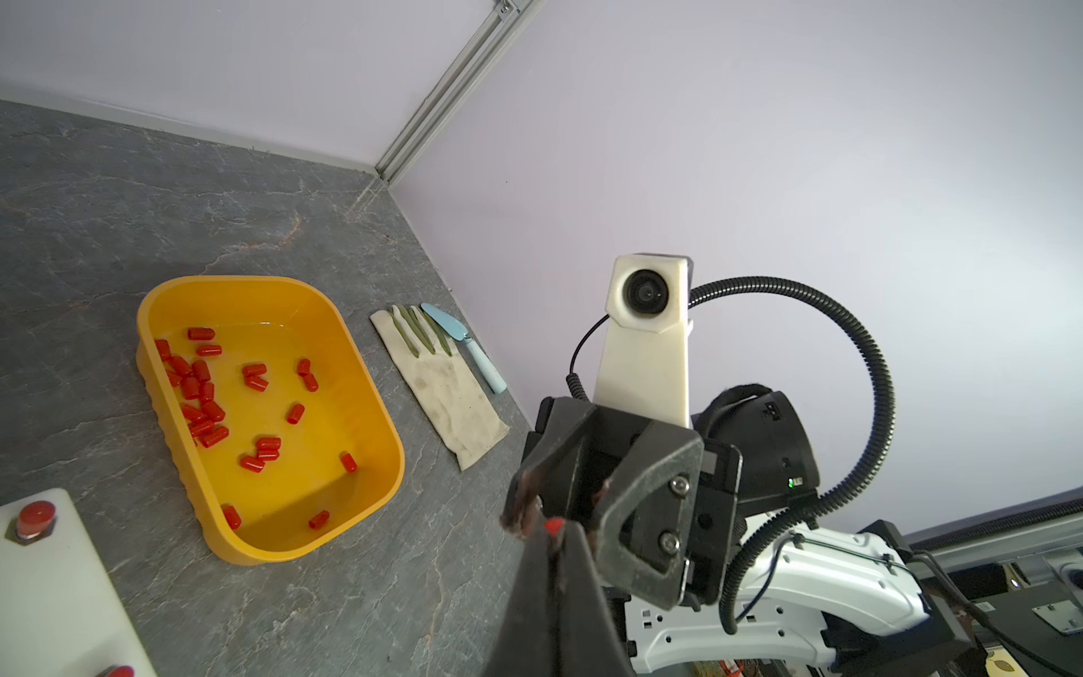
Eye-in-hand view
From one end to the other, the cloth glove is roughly 25.0 cm.
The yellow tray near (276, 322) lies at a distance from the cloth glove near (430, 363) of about 20.7 cm.
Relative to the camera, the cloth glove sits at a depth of 58.1 cm.
